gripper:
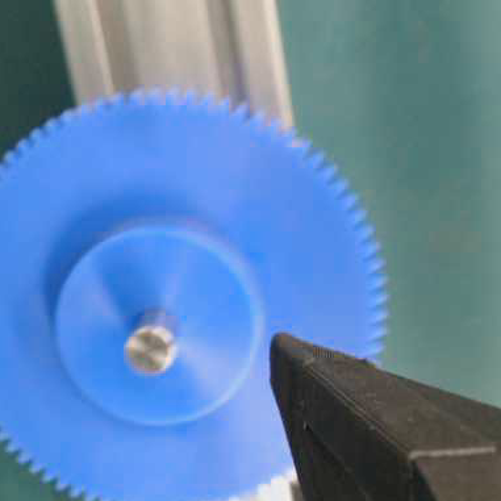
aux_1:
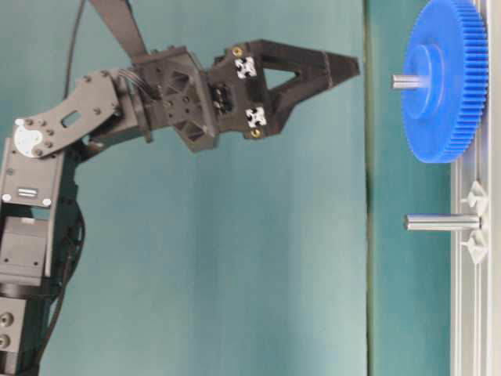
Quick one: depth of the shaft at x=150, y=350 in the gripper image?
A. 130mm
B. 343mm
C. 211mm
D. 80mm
C
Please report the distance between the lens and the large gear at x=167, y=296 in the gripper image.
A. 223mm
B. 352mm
A
